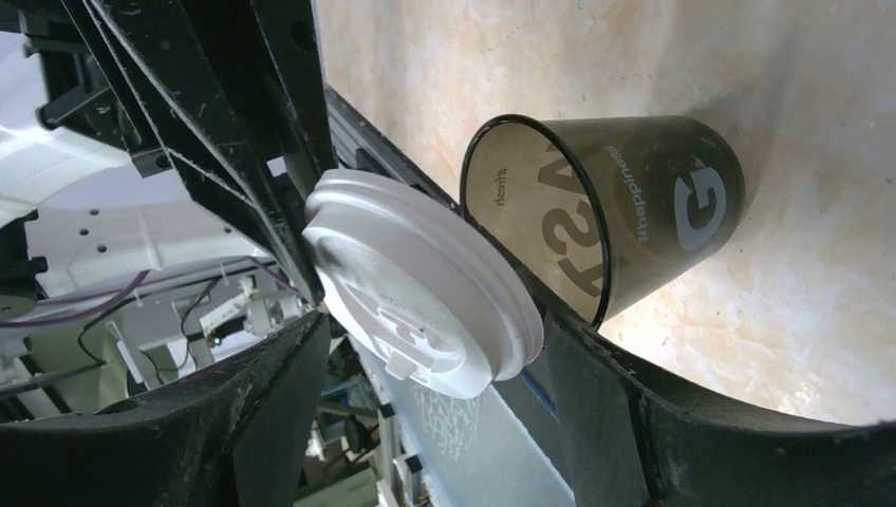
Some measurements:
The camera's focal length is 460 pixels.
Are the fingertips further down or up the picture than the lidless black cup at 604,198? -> Down
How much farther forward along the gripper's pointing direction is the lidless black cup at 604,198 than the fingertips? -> 0.017 meters
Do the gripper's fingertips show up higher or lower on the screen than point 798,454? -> Higher
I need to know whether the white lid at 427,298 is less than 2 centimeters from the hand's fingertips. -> No
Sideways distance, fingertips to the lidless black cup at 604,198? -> Right: 0.049 meters
